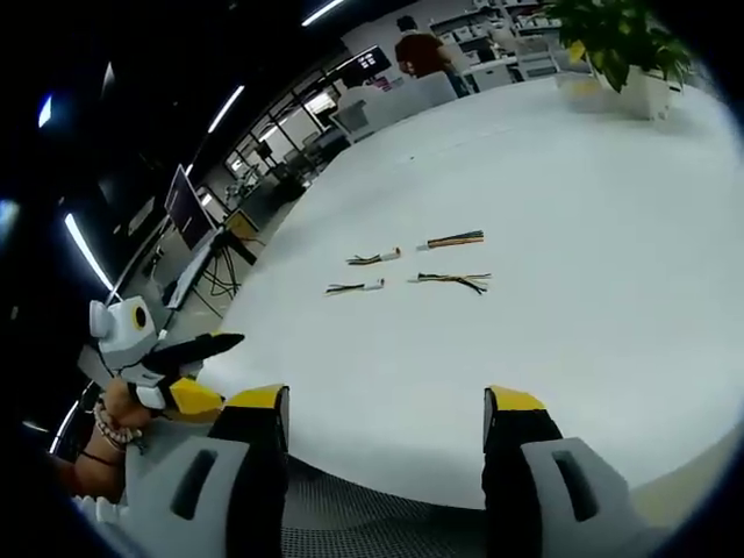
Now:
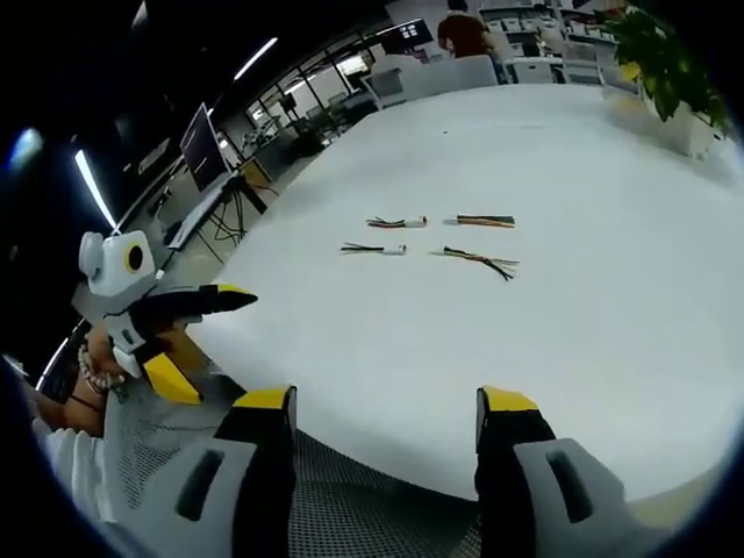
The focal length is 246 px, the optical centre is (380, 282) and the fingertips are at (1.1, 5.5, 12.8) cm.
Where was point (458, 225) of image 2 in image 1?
[429, 249]
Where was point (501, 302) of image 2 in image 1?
[478, 317]
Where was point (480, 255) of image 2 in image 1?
[453, 275]
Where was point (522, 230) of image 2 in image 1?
[491, 242]
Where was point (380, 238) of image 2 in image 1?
[360, 276]
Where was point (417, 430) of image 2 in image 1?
[423, 446]
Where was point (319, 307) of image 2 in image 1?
[311, 348]
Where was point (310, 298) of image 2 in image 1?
[303, 340]
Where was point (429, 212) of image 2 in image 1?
[402, 242]
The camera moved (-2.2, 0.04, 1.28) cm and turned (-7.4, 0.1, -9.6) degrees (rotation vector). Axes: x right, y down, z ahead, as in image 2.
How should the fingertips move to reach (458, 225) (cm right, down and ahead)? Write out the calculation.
In image 1: (429, 249)
Lens distortion: too large to triangulate
Estimated depth ≈ 26.9 cm
Right of the camera ≈ 9.0 cm
Down from the camera ≈ -6.6 cm
Offset = (right, down, depth) - fingertips = (9.0, -6.6, 26.9) - (1.1, 5.5, 12.8) = (7.9, -12.1, 14.1) cm
Between the fingers? no
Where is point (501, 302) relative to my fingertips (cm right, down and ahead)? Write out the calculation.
In image 1: (478, 317)
Lens distortion: too large to triangulate
Estimated depth ≈ 19.0 cm
Right of the camera ≈ 10.2 cm
Down from the camera ≈ 1.7 cm
Offset = (right, down, depth) - fingertips = (10.2, 1.7, 19.0) - (1.1, 5.5, 12.8) = (9.1, -3.8, 6.2) cm
Between the fingers? no
